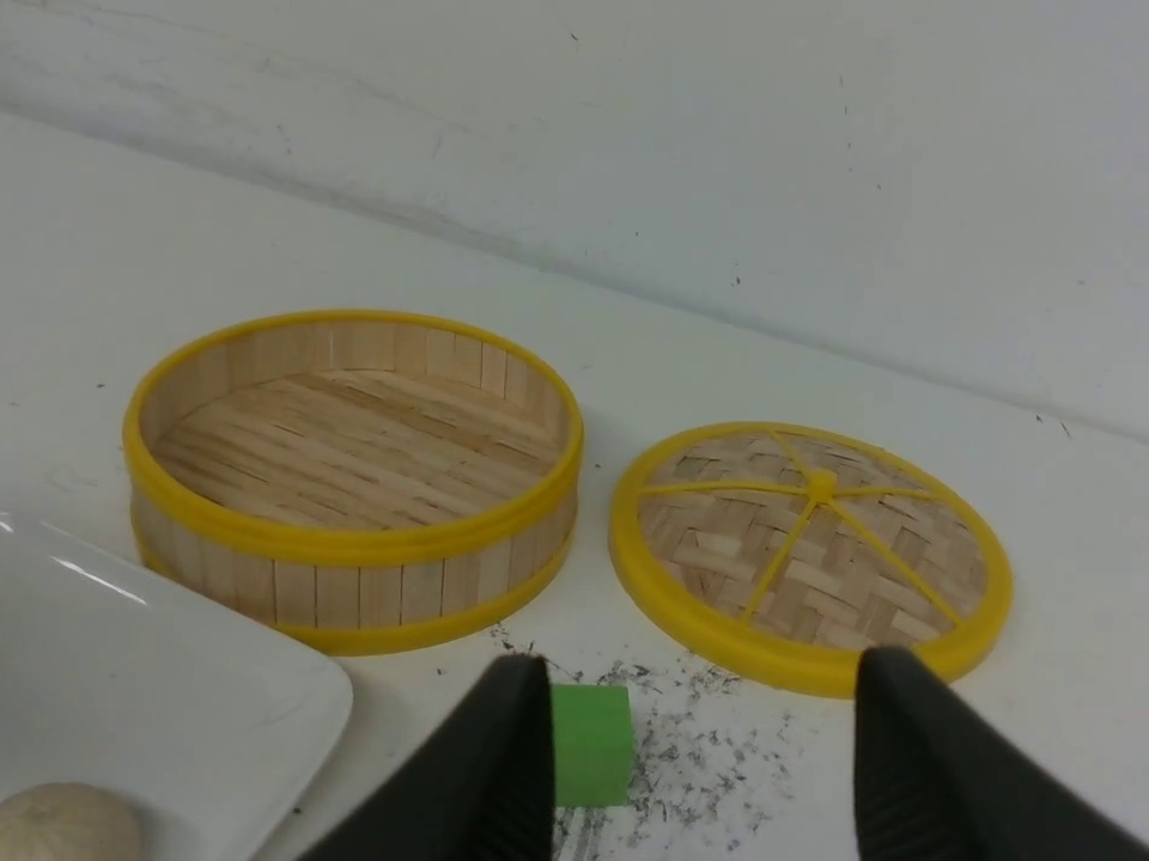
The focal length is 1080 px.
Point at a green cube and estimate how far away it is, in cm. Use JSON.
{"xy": [590, 742], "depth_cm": 43.1}
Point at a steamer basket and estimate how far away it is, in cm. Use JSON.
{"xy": [347, 478], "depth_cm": 56.5}
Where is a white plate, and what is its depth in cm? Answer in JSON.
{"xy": [107, 669], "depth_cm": 46.4}
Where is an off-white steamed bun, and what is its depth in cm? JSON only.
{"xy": [54, 818], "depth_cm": 35.7}
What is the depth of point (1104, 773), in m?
0.500
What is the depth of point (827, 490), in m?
0.591
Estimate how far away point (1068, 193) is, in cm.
70.6
